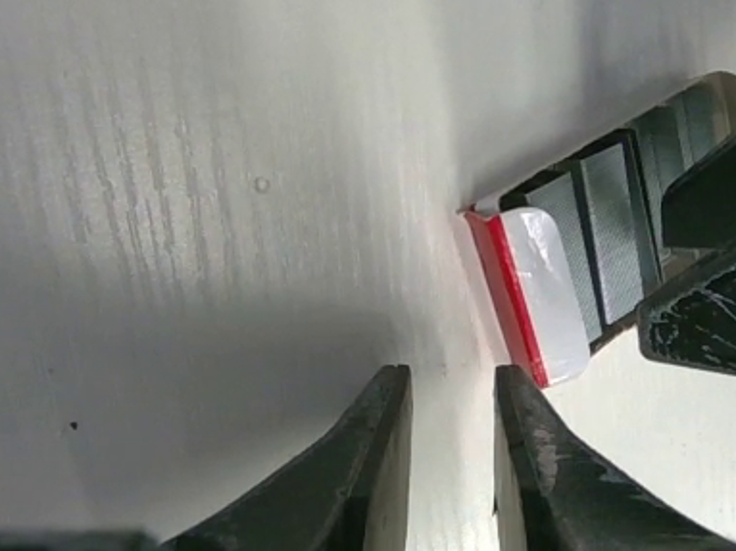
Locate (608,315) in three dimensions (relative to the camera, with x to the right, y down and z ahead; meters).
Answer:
(0.050, 0.008, 0.169)

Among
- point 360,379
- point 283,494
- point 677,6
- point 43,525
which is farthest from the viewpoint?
point 677,6

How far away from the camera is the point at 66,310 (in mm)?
120

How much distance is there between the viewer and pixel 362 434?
0.107 metres

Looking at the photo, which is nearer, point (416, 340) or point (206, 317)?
point (206, 317)

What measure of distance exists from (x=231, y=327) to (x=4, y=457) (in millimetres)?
36

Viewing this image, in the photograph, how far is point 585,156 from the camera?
6.31 inches

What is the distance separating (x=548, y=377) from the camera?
158mm

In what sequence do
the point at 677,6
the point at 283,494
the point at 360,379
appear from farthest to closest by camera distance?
the point at 677,6 > the point at 360,379 > the point at 283,494

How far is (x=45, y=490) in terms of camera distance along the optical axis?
12.2 centimetres

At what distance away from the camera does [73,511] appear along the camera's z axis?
12.5 centimetres

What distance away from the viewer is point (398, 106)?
0.144 metres

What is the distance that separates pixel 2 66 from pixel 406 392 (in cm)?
7.5

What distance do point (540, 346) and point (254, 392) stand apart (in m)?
0.054

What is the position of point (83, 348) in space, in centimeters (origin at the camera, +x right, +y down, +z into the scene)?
(-4.0, 1.0, 12.2)

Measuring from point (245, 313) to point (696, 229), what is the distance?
0.301 ft

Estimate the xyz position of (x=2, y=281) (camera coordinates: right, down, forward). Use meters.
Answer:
(-0.048, 0.001, 0.115)

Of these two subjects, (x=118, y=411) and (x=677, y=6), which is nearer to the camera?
(x=118, y=411)

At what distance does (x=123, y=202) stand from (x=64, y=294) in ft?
0.050

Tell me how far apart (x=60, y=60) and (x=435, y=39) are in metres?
0.062

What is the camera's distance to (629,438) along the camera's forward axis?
192 mm

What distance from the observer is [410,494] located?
0.519 ft

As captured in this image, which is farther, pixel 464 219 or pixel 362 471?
pixel 464 219
